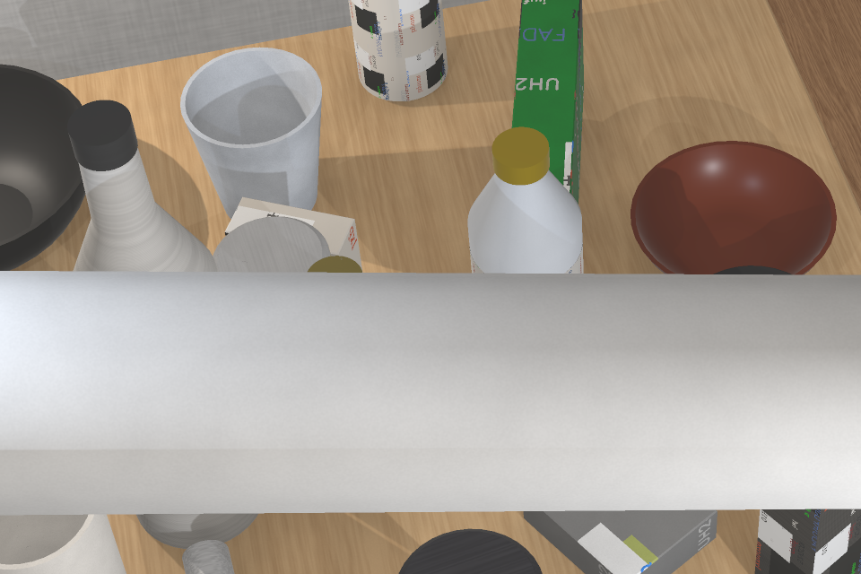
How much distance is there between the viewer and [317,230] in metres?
1.176

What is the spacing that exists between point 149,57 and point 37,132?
0.562ft

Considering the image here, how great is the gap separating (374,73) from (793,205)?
0.286 meters

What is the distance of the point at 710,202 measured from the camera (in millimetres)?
1320

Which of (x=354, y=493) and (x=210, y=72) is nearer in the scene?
(x=354, y=493)

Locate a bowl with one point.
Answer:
(733,211)

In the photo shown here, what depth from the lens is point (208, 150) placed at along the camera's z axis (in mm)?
1279

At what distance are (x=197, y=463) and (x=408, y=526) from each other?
653 mm

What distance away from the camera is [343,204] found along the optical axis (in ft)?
4.428

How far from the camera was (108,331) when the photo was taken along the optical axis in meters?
0.539

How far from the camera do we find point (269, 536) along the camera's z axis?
119.0cm

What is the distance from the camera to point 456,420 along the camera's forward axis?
546 mm

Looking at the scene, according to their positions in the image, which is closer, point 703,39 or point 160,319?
point 160,319

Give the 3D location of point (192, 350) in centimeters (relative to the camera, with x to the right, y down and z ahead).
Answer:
(-6.1, 1.6, 54.0)

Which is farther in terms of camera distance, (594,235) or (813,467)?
(594,235)

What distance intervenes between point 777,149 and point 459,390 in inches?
31.45

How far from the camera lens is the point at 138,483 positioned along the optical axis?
54.5 centimetres

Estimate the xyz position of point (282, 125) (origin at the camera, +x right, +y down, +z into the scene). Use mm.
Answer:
(-94, -103, 1352)
